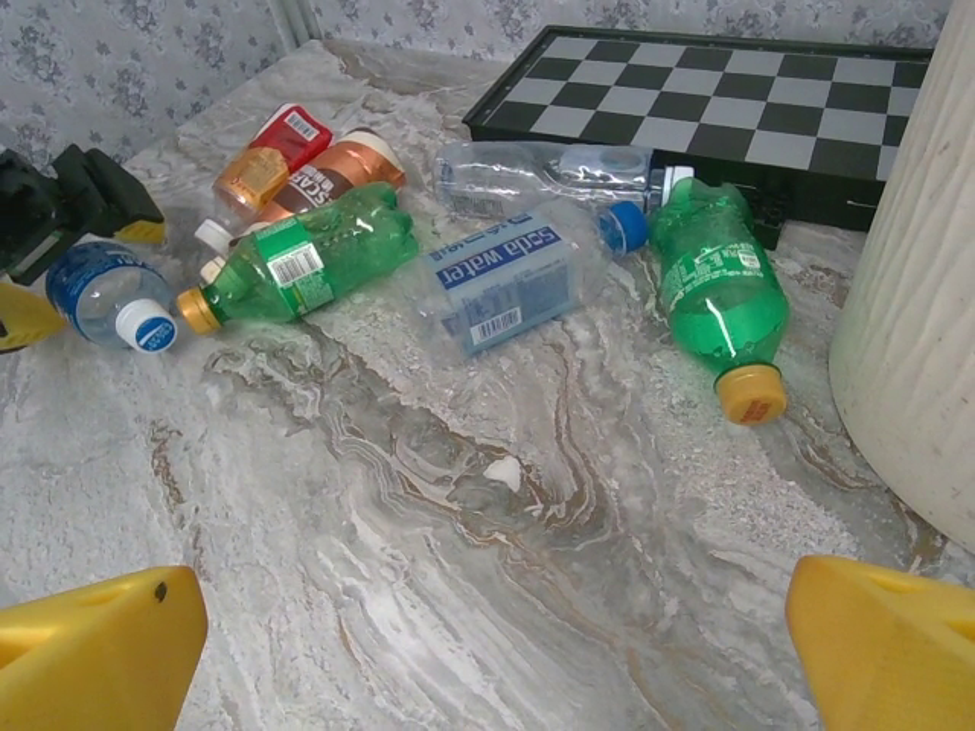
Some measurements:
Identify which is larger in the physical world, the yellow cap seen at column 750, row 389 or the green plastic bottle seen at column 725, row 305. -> the green plastic bottle
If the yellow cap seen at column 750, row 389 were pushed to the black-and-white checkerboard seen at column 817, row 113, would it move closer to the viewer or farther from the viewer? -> farther
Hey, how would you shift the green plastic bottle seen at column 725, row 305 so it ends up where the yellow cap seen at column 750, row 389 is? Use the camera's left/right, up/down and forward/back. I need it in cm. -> 0.4 cm to the right, 4.2 cm down and 1.9 cm back
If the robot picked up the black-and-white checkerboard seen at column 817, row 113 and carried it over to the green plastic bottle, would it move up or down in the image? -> down
